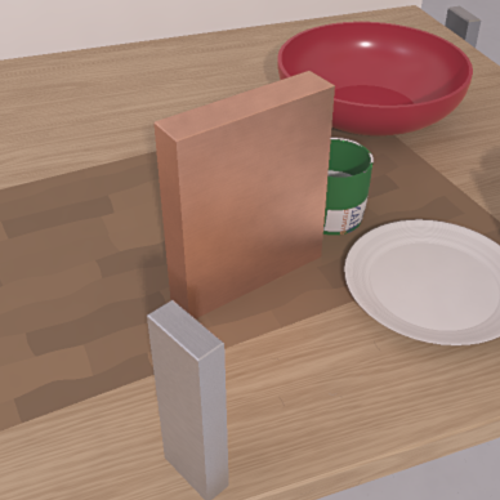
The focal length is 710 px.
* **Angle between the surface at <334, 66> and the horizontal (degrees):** 39 degrees
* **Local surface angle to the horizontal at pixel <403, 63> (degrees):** 45 degrees
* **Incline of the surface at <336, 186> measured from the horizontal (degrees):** 89 degrees
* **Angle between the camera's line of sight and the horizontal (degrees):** 41 degrees
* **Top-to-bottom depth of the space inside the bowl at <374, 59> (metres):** 0.067m
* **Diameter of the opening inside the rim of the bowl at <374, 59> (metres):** 0.229m
